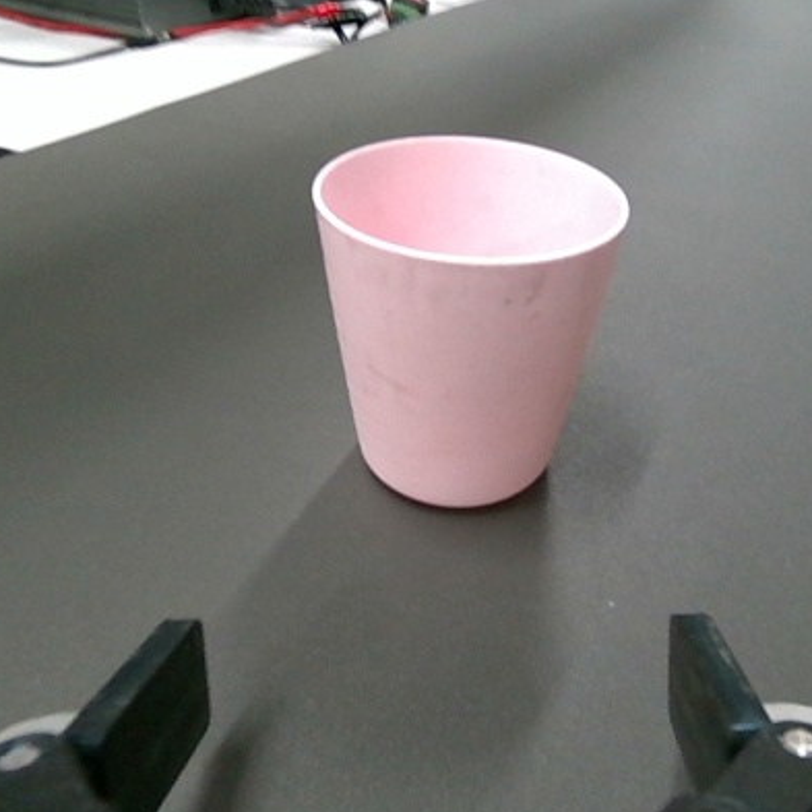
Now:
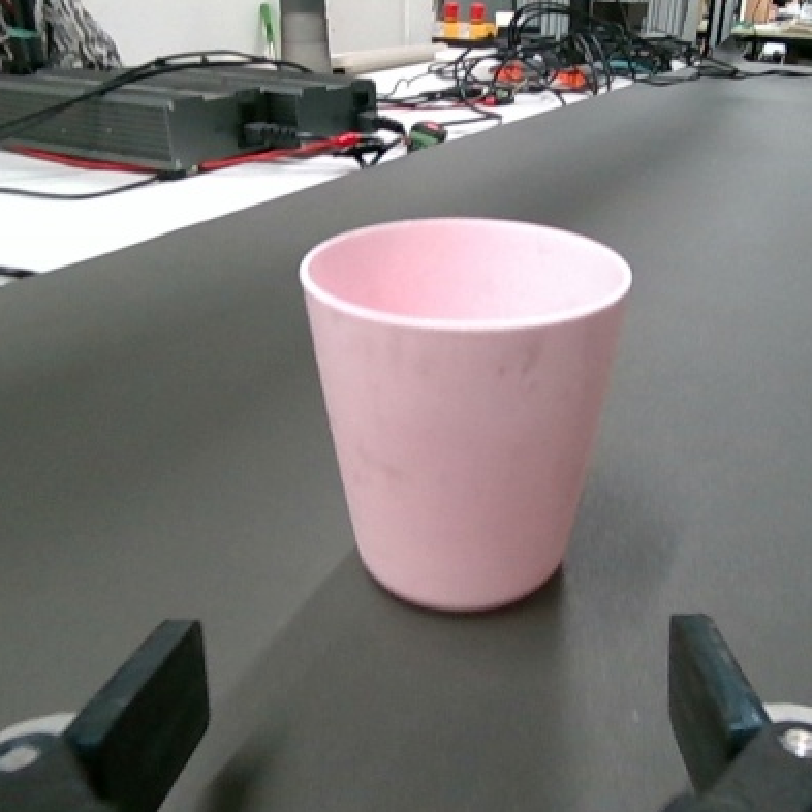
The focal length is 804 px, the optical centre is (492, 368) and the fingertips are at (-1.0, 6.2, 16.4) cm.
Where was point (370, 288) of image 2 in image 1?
[380, 210]
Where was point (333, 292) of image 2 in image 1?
[347, 218]
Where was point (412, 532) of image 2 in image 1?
[414, 439]
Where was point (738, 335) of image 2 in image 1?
[718, 243]
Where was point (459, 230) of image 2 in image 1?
[462, 149]
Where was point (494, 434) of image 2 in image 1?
[497, 358]
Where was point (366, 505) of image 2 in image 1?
[372, 414]
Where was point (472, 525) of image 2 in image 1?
[470, 434]
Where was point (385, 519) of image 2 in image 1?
[389, 427]
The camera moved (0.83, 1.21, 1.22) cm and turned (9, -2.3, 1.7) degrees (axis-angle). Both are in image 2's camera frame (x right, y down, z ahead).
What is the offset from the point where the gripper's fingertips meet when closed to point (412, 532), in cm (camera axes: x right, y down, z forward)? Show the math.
In image 1: (414, 439)
Lens distortion: small
With the camera's turn undone = (414, 439) rotated by (-9, 2.3, -1.7) degrees = (449, 571)
Parallax in y = 571 − 532 = 39 px
Pixels from centre = 571 − 368 = 203 px
Depth = (focal length × move down − pixels from centre × move ahead) ÷ parallax = (804 × 1.21 − 203 × 1.22) ÷ 39 = (972.84 − 247.66) ÷ 39 = 725.18 ÷ 39 = 18.6 cm
Right of the camera = (x − centre x) × depth ÷ focal length = (412 − 492) × 18.6 ÷ 804 = -1.9 cm
Down from the camera = (y − centre y) × depth ÷ focal length = (532 − 368) × 18.6 ÷ 804 = 3.8 cm
From the fingertips = (right, down, depth) − fingertips = (-1.9, 3.8, 18.6) − (-1.0, 6.2, 16.4) = (-0.9, -2.4, 2.2) cm
Between the fingers? no
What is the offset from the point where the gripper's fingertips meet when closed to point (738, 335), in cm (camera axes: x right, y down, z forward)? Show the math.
In image 1: (718, 243)
Lens distortion: small
With the camera's turn undone = (718, 243) rotated by (-9, 2.3, -1.7) degrees = (748, 362)
Parallax in y = 362 − 335 = 27 px
Pixels from centre = 362 − 368 = -6 px
Depth = (focal length × move down − pixels from centre × move ahead) ÷ parallax = (804 × 1.21 − (-6) × 1.22) ÷ 27 = (972.84 − (-7.32)) ÷ 27 = 980.16 ÷ 27 = 36.3 cm
Right of the camera = (x − centre x) × depth ÷ focal length = (738 − 492) × 36.3 ÷ 804 = 11.1 cm
Down from the camera = (y − centre y) × depth ÷ focal length = (335 − 368) × 36.3 ÷ 804 = -1.5 cm
From the fingertips = (right, down, depth) − fingertips = (11.1, -1.5, 36.3) − (-1.0, 6.2, 16.4) = (12.1, -7.7, 19.9) cm
Between the fingers? no
